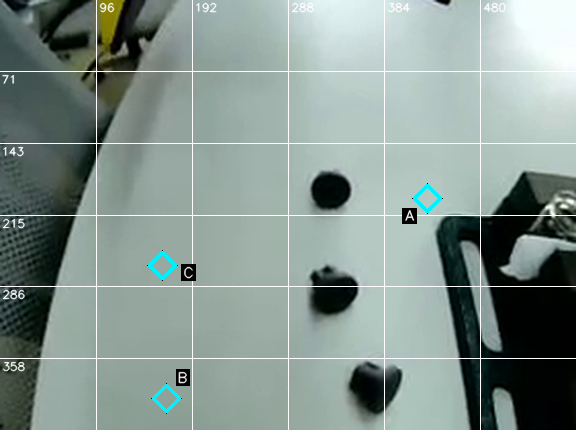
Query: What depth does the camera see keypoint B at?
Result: About 0.150 m.
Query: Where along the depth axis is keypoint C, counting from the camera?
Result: That's 0.189 m.
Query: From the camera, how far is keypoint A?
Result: Looks like 0.209 m.
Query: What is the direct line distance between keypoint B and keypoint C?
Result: It's about 0.061 m.
